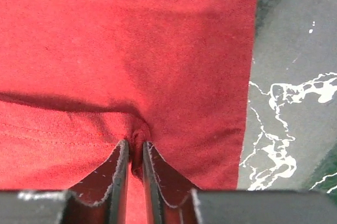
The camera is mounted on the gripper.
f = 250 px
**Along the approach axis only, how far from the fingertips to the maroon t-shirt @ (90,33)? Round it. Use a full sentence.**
The remaining forward travel before the fingers are even with the maroon t-shirt @ (90,33) is 0.04 m.

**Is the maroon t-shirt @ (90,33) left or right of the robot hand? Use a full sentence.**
Relative to my fingers, the maroon t-shirt @ (90,33) is on my left.

